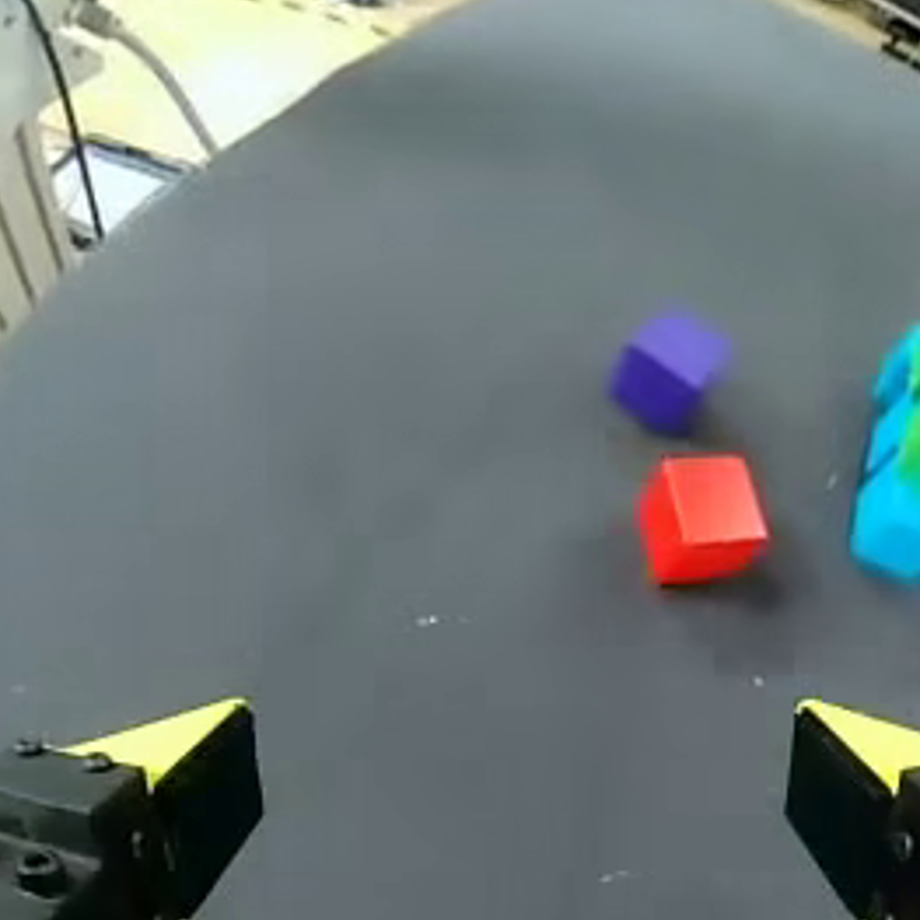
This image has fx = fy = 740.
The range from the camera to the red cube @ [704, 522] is 22.1 centimetres.
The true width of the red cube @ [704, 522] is 3.9 centimetres.
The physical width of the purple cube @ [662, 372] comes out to 3.2 centimetres.
